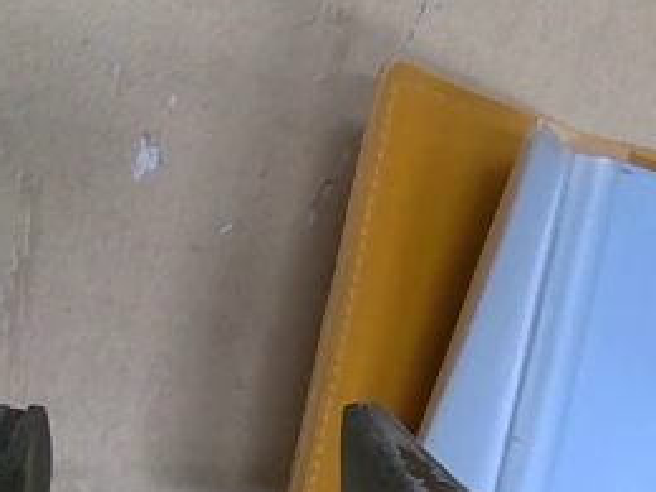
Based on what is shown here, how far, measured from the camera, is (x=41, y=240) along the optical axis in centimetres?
20.3

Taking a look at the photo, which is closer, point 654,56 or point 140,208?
point 140,208

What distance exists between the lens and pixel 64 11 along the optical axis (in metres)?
0.20

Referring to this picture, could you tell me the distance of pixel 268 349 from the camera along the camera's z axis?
23.1cm

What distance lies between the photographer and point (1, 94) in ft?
0.64

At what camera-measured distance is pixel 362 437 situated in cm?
12.7

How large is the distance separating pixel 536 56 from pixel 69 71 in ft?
0.37

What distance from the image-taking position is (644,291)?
267mm

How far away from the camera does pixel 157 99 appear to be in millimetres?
211

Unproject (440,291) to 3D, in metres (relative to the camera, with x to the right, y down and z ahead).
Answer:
(0.022, 0.009, 0.221)

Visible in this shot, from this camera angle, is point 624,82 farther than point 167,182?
Yes

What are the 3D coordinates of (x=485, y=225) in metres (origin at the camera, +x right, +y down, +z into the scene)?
(0.031, -0.004, 0.223)

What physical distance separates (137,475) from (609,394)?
0.12 metres

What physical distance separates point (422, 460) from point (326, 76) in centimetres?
12.6

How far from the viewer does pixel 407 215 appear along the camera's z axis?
21.0 cm

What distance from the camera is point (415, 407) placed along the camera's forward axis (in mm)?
227

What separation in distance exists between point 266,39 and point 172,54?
2.1 centimetres

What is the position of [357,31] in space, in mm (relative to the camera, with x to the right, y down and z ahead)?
(6, -46, 232)

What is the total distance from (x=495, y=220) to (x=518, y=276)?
0.03 m

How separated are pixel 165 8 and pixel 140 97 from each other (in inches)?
0.70
